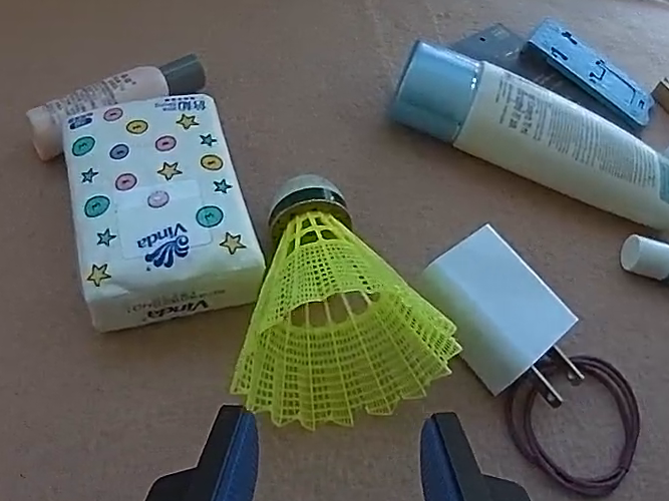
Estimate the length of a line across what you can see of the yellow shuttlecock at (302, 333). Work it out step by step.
Actual span ≈ 5.5 cm
Opposite edges: (233, 393), (385, 263)
Span in the image = √((385 − 233)² + (393 − 263)²) = 200 px
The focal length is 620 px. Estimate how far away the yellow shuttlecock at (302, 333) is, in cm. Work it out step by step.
Depth = focal length × actual span ÷ span in the image = 620 × 5.5 ÷ 200 = 17.1 cm
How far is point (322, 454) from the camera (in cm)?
18.0
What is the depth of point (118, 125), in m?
0.191
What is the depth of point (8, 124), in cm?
21.7
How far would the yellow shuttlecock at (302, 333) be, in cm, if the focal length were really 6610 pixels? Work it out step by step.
Depth = focal length × actual span ÷ span in the image = 6610 × 5.5 ÷ 200 = 181.8 cm
